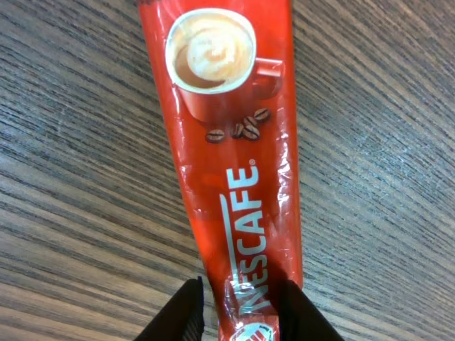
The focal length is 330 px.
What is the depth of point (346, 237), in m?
0.106
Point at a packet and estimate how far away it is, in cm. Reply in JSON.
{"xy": [218, 38], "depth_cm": 6.2}
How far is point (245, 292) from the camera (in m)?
0.086
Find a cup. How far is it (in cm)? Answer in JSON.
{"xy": [220, 105], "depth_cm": 6.7}
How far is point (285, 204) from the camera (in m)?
0.080
